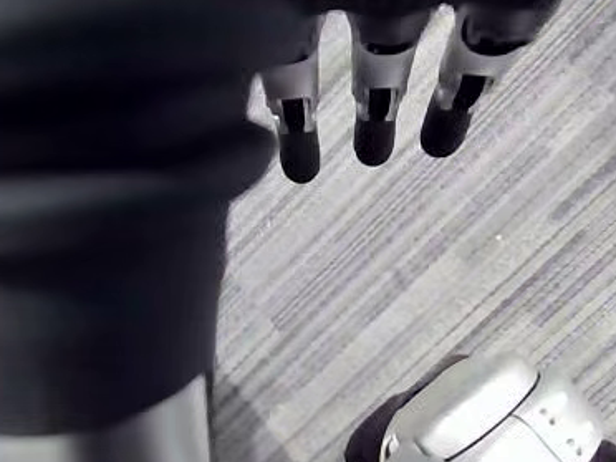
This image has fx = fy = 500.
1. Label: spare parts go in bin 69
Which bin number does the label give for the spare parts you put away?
Bin 69
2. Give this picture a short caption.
Robot fingers above a streaky grey floor
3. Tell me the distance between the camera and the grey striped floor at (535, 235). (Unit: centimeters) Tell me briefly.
It's 55.1cm away.
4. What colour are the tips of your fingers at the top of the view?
The fingertips are black.
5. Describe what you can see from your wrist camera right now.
I'm looking down at a pale grey surface with streaky diagonal lines. Three of my fingers reach in from the top, and a large dark, blurry shape fills the left side. At the bottom right is part of a white and black mechanical-looking object.
